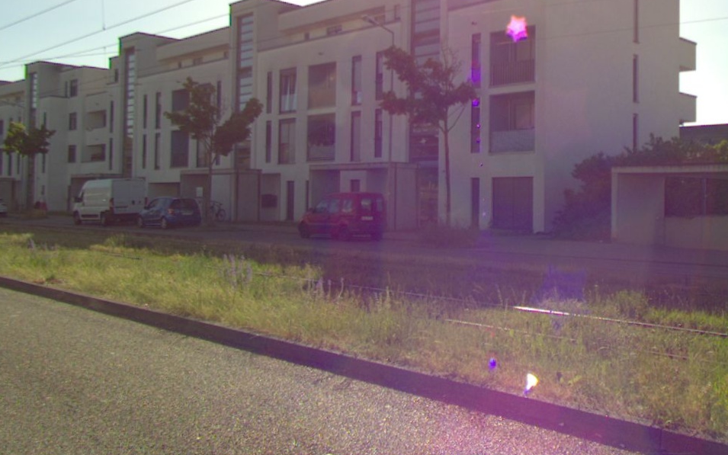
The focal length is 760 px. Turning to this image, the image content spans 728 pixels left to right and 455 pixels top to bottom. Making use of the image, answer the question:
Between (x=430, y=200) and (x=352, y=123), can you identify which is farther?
(x=352, y=123)

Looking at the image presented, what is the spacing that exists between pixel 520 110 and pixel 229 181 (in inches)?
850

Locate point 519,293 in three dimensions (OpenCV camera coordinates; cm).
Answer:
(231, 96, 1113)

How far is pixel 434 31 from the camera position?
35.3 metres

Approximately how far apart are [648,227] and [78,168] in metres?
55.6

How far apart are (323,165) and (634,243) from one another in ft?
54.6

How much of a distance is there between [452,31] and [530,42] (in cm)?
370

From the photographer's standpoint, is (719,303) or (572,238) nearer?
(719,303)

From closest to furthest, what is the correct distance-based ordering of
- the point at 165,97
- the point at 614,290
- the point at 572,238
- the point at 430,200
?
the point at 614,290 < the point at 572,238 < the point at 430,200 < the point at 165,97

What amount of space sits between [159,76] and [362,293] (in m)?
47.5

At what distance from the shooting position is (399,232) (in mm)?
31215

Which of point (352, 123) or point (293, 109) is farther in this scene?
point (293, 109)

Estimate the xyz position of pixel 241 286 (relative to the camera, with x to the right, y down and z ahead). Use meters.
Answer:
(-1.45, 0.68, 9.62)

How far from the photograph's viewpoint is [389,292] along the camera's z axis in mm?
11450

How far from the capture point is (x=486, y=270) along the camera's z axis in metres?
14.8

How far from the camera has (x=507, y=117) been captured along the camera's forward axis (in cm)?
3313

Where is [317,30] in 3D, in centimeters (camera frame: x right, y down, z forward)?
(-269, -1140, 4539)

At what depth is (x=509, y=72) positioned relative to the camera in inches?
1239

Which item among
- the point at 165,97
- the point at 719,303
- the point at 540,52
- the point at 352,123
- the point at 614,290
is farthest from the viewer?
the point at 165,97

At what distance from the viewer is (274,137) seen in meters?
44.7

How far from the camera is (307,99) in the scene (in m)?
42.3

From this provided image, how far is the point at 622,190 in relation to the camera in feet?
81.3

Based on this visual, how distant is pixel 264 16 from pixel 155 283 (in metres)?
38.1
